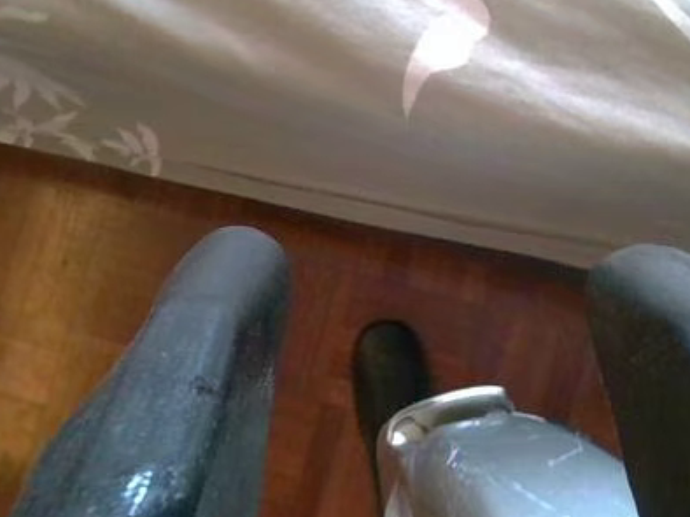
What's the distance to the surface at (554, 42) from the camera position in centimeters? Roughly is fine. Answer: I'd estimate 26 centimetres.
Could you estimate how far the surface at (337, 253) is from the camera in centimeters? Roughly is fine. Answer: That's 68 centimetres.
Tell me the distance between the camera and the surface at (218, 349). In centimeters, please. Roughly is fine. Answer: Somewhere near 7 centimetres.
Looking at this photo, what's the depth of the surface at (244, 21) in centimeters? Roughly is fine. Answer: Its depth is about 29 centimetres.
